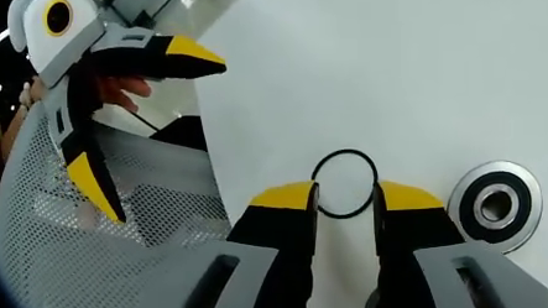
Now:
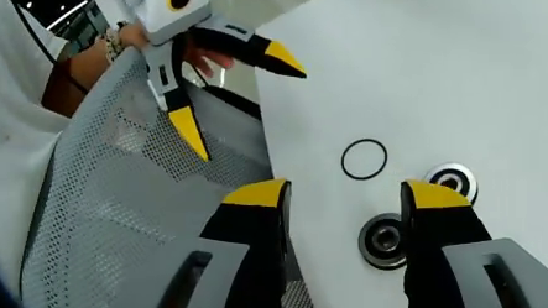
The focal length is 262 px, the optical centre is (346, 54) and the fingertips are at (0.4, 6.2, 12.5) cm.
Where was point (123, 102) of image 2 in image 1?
[39, 171]
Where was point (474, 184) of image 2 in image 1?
[537, 195]
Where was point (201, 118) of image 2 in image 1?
[113, 164]
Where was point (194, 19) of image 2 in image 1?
[86, 41]
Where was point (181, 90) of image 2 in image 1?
[80, 135]
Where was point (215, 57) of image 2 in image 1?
[129, 85]
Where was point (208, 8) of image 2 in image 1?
[100, 22]
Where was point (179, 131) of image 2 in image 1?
[80, 188]
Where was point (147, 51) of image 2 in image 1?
[46, 99]
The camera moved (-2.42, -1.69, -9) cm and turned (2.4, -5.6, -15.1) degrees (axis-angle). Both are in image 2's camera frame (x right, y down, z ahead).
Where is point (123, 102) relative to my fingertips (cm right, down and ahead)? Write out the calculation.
Same point in image 1: (39, 171)
Lens distortion: too large to triangulate
Depth by eye ≈ 17.5 cm
Right of the camera ≈ -20.8 cm
Down from the camera ≈ 4.5 cm
Offset = (right, down, depth) - fingertips = (-20.8, 4.5, 17.5) - (0.4, 6.2, 12.5) = (-21.2, -1.7, 5.0) cm
Between the fingers? no
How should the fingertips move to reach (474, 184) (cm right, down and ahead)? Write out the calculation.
Same point in image 1: (537, 195)
Lens distortion: too large to triangulate
Depth by eye ≈ 15.5 cm
Right of the camera ≈ 9.2 cm
Down from the camera ≈ 9.4 cm
Offset = (right, down, depth) - fingertips = (9.2, 9.4, 15.5) - (0.4, 6.2, 12.5) = (8.8, 3.2, 3.0) cm
Between the fingers? no
